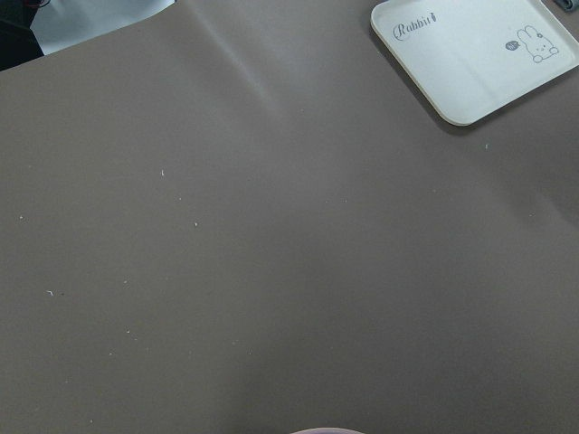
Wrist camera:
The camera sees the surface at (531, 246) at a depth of 20.8 in.
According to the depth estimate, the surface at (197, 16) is 21.9 in from the camera.
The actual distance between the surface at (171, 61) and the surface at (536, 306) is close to 21.1 in.
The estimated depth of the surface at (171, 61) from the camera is 20.7 in.
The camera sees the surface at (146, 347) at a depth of 16.1 in.
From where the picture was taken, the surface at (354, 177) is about 20.3 in away.
